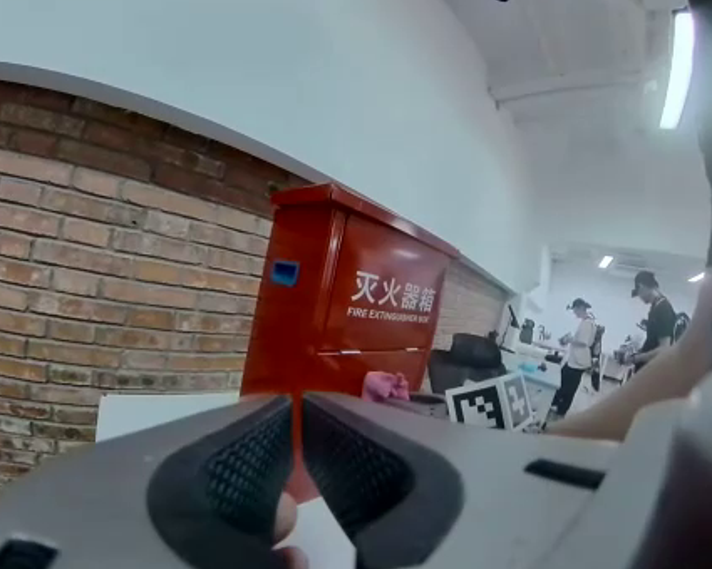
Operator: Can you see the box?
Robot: yes
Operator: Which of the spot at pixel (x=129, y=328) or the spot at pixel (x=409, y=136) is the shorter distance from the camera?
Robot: It's the spot at pixel (x=129, y=328).
